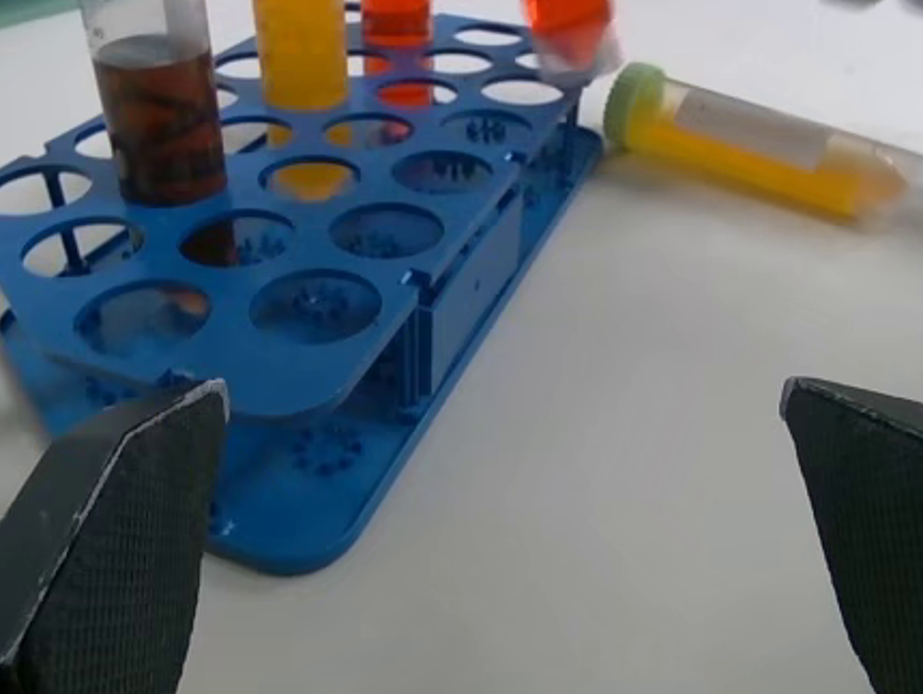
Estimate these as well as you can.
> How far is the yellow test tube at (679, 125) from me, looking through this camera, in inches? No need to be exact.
approx. 13 inches
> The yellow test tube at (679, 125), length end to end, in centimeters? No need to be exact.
approx. 11 centimeters
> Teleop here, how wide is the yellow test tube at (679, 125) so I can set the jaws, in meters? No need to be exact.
approx. 0.03 meters
